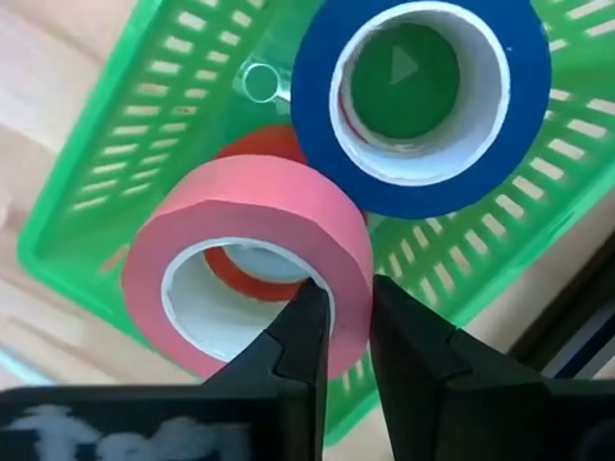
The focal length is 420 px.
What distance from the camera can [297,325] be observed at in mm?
77

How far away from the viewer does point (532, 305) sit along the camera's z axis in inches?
6.96

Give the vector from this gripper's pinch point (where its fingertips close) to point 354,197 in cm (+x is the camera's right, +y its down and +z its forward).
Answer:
(0.0, -2.7, 0.1)

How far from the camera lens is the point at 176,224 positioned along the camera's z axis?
92 mm

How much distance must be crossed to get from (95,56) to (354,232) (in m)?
0.124

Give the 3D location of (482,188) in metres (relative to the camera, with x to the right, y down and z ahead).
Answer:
(0.045, -0.011, 0.107)

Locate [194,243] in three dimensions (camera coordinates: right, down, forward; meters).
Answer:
(-0.025, 0.003, 0.093)

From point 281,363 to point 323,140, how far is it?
5.9 cm

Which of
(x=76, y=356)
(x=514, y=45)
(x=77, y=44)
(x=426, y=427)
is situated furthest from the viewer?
(x=76, y=356)

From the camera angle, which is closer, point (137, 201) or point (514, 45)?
point (514, 45)

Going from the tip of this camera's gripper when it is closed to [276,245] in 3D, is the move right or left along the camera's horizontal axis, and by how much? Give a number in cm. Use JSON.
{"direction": "left", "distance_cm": 2.0}

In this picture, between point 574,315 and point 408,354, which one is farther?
point 574,315

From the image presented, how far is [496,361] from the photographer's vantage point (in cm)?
6.4

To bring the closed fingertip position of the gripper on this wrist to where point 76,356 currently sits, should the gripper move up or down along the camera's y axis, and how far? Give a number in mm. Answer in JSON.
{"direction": "down", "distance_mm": 44}

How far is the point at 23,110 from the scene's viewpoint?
6.48 inches

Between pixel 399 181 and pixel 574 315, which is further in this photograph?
pixel 574 315

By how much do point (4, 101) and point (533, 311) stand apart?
0.233 m

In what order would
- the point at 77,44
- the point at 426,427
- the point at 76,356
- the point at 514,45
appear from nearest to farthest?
the point at 426,427
the point at 514,45
the point at 77,44
the point at 76,356

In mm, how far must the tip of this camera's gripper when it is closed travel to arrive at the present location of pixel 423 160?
44

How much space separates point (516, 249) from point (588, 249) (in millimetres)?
75

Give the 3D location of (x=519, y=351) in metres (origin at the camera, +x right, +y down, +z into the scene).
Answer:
(0.094, 0.054, 0.183)

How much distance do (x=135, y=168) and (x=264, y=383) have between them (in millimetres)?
109

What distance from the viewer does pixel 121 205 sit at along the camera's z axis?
0.481 feet

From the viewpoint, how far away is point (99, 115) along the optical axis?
0.343 feet

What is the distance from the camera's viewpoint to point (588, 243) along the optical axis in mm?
164

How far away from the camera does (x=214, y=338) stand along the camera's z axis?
0.111 m

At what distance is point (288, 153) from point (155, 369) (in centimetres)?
13.8
